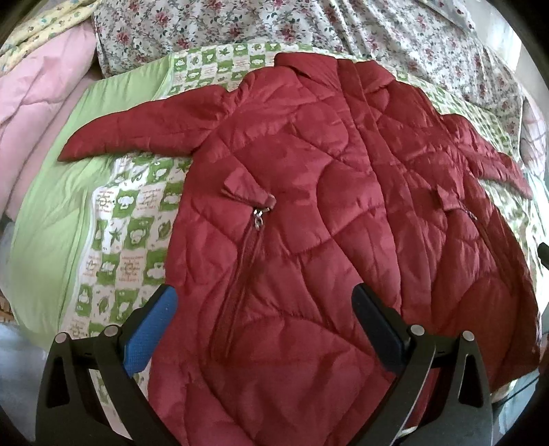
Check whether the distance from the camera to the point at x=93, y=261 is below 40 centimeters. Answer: Yes
